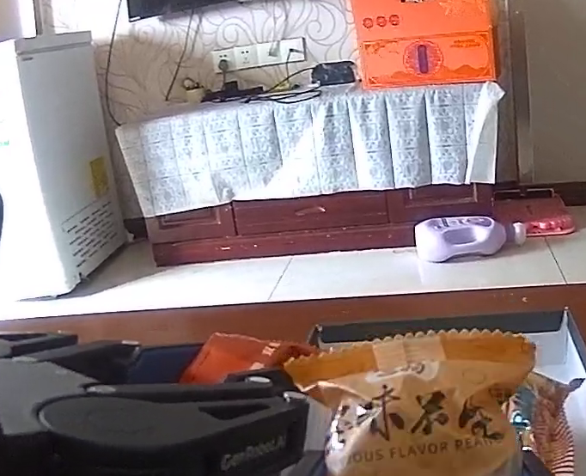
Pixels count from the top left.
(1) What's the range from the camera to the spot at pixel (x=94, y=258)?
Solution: roughly 2.24 meters
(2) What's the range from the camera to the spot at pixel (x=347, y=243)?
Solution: roughly 2.04 meters
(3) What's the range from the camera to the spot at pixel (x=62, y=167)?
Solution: roughly 2.06 meters
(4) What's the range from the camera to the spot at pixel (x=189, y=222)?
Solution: roughly 2.13 meters
